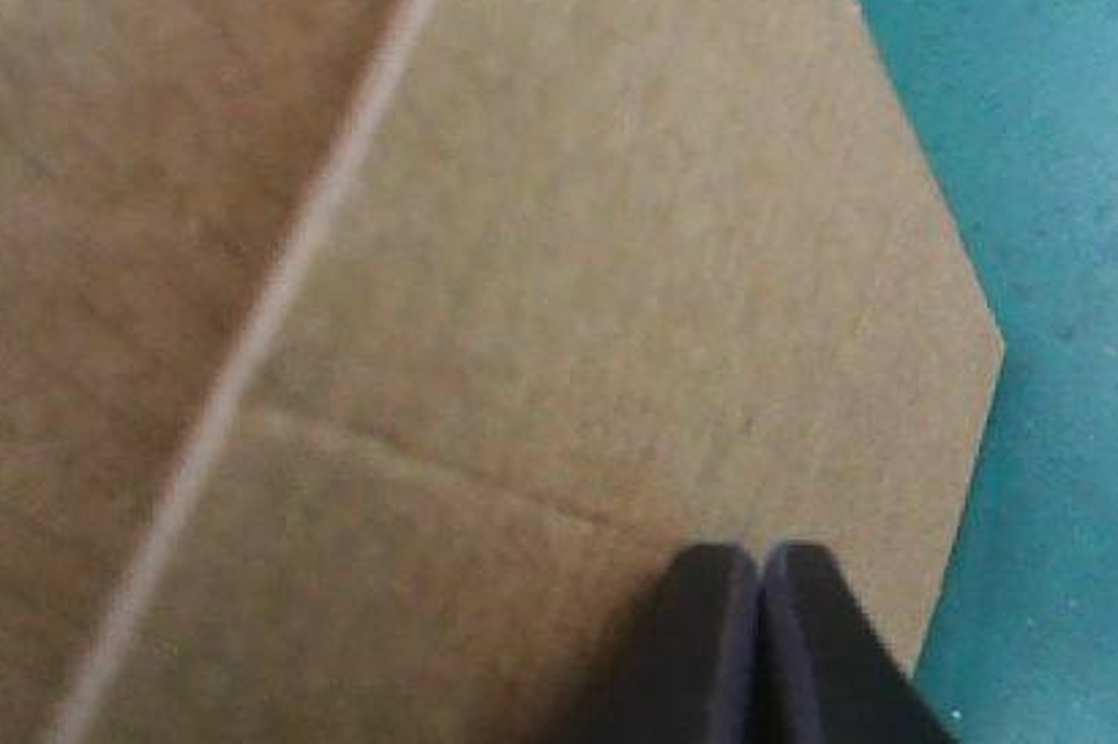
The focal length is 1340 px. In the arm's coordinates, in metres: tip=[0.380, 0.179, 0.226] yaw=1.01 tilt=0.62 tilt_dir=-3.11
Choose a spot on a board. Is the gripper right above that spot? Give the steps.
Board: pixel (418, 295)
Going straight down, the gripper lands at: (1020, 565)
Gap right in the image ≈ -0.002 m
Gap up in the image ≈ 0.025 m
Image right, in the arm's axes = (cos(yaw), sin(yaw)) = (cos(1.01), sin(1.01)) = (0.532, 0.847)
Image up, in the arm's axes = (-sin(yaw), cos(yaw)) = (-0.847, 0.532)
Move = gap right · image right + gap up · image up = -0.002 · (0.532, 0.847) + 0.025 · (-0.847, 0.532) = (-0.022, 0.012) m
Target = tip + move = (0.380, 0.179) + (-0.022, 0.012) = (0.358, 0.191) m
Distance to move = √((-0.022)² + 0.012²) = 0.025 m
Lined up (within 0.02 m)? 0.025 ≥ 0.02, so no
